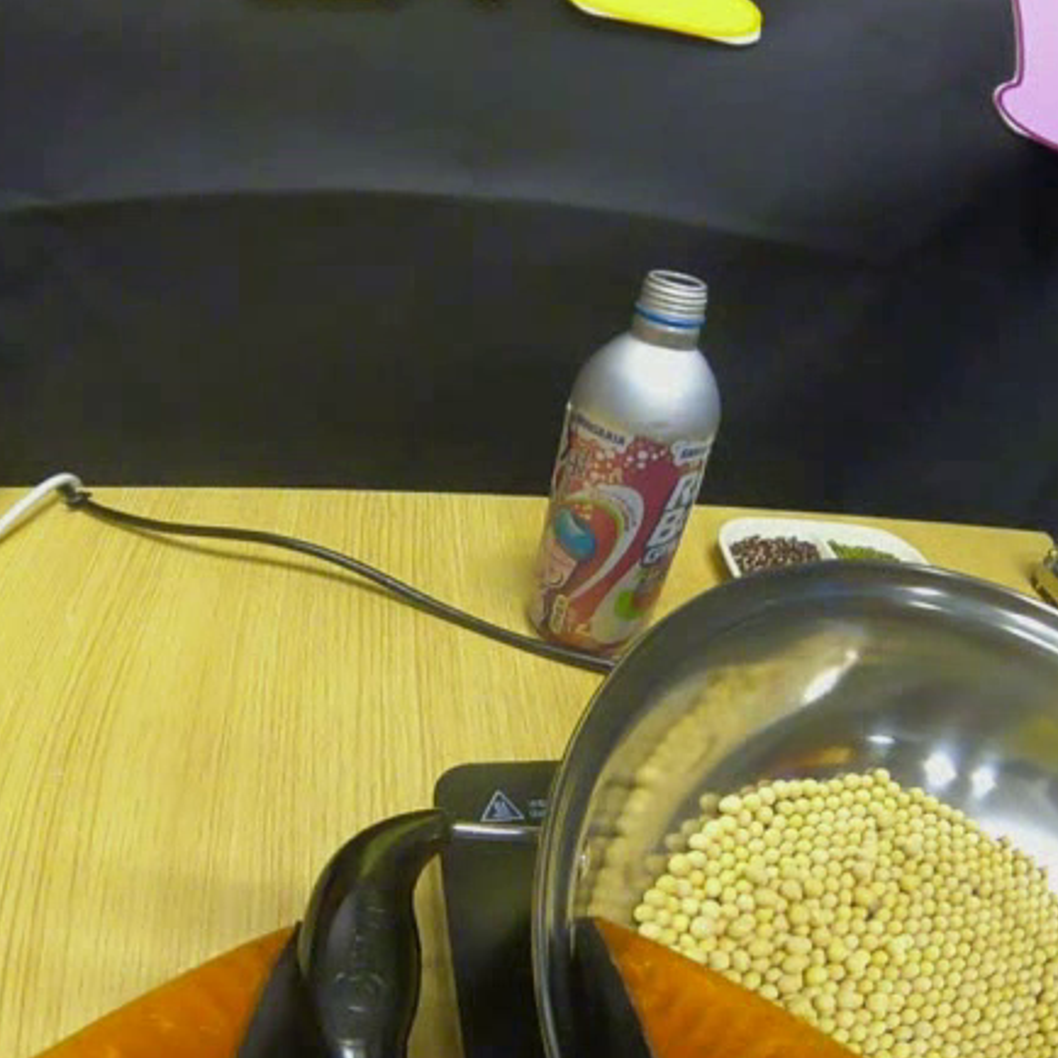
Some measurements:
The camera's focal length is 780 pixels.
* **farther from viewpoint the black side handle seen at (359,934) vs the small bottle:** the small bottle
* **required jaw opening for the small bottle:** 0.056 m
* **range the small bottle seen at (639,422) to the black side handle seen at (359,934):** 0.218 m
